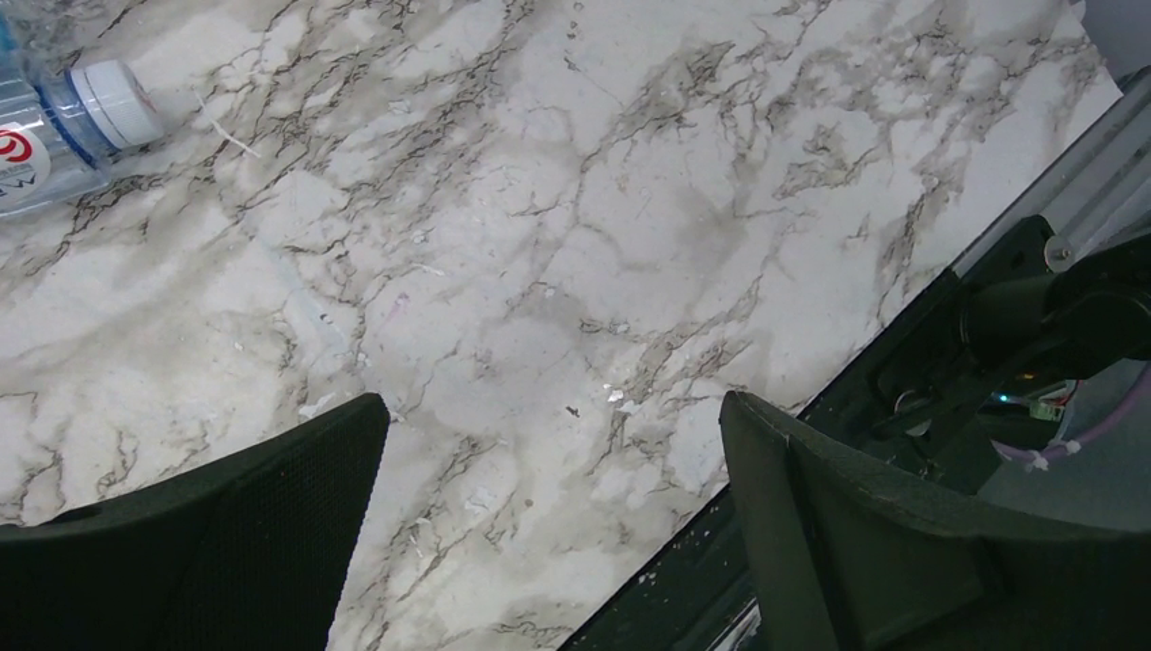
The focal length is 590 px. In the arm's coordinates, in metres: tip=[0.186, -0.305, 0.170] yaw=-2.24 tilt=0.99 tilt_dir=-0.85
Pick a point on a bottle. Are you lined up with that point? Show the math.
Bottle: at (78, 115)
Spot straight below the gripper: (478, 397)
Offset right in the picture ~ -0.160 m
Offset up in the picture ~ 0.109 m
Picture right, in the arm's axes = (cos(yaw), sin(yaw)) = (cos(-2.24), sin(-2.24)) = (-0.620, -0.784)
Picture up, in the arm's axes = (-sin(yaw), cos(yaw)) = (0.784, -0.620)
Move = offset right * picture right + offset up * picture up = -0.160 * (-0.620, -0.784) + 0.109 * (0.784, -0.620) = (0.185, 0.058) m
Goal = tip + move = (0.186, -0.305) + (0.185, 0.058) = (0.371, -0.247) m
Length of the move = sqrt(0.185**2 + 0.058**2) = 0.194 m
Lined up (within 0.02 m)? 0.194 >= 0.02, so no
